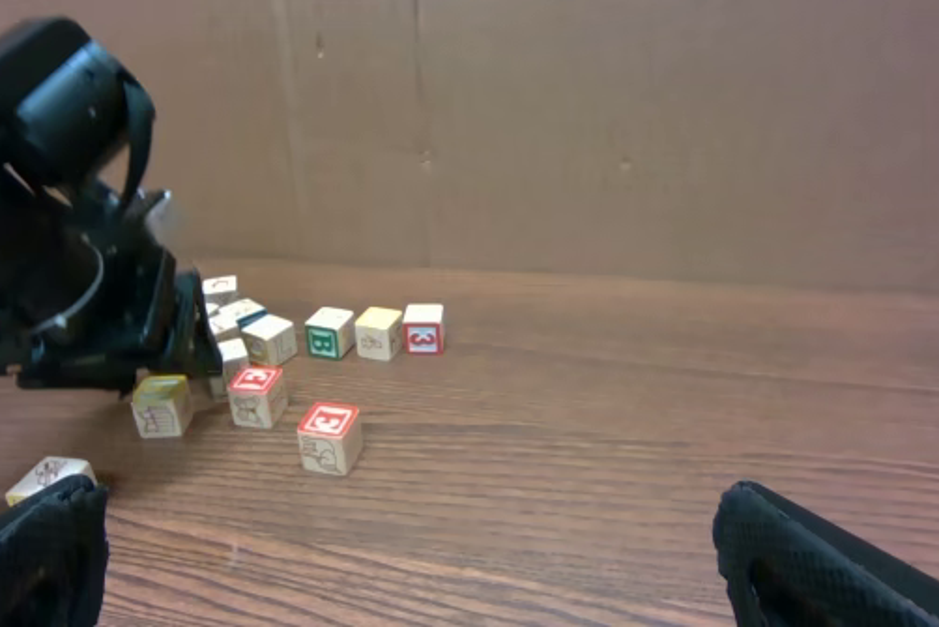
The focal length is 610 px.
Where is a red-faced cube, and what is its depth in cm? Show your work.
Pixel: (425, 315)
Edges: (423, 304), (423, 352)
Apparent size = 352 - 304 = 48 px
Actual size ≈ 3.9 cm
Depth = focal length * actual size / apparent size = 610 * 3.9 / 48 = 49.6 cm
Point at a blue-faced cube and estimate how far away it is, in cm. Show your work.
Pixel: (330, 324)
Edges: (328, 307), (331, 358)
Apparent size = sqrt((331 - 328)^2 + (358 - 307)^2) = 51 px
Actual size ≈ 4.1 cm
Depth = focal length * actual size / apparent size = 610 * 4.1 / 51 = 49.0 cm
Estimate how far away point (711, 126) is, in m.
0.530
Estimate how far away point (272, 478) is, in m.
0.373
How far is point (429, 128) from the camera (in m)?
0.591
